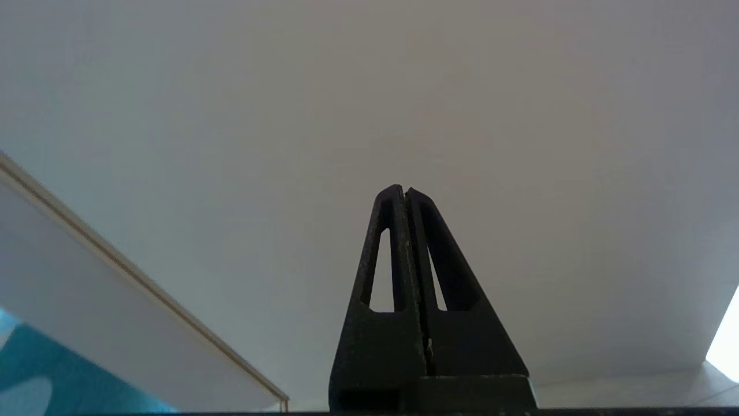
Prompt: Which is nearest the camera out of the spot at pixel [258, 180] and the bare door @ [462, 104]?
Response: the bare door @ [462, 104]

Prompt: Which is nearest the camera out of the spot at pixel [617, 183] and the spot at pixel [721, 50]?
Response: the spot at pixel [721, 50]

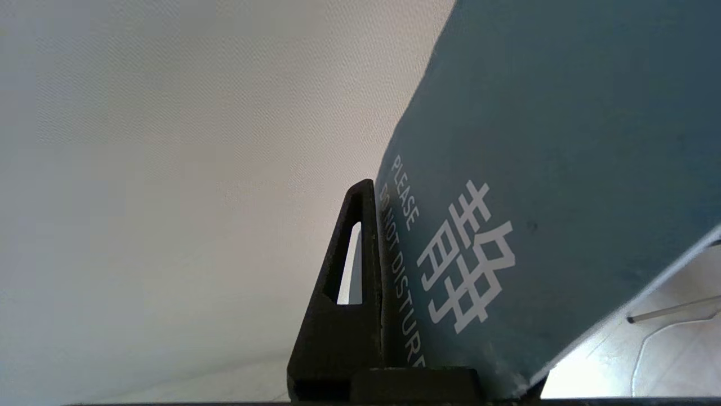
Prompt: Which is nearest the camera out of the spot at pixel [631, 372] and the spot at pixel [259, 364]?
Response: the spot at pixel [259, 364]

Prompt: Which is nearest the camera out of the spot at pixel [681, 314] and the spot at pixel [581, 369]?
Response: the spot at pixel [581, 369]

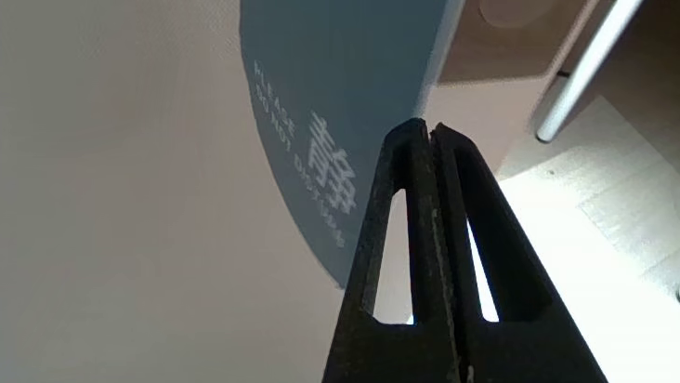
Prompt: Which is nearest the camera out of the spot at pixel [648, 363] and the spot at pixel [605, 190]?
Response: the spot at pixel [648, 363]

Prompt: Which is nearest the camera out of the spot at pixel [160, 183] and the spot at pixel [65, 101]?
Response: the spot at pixel [65, 101]

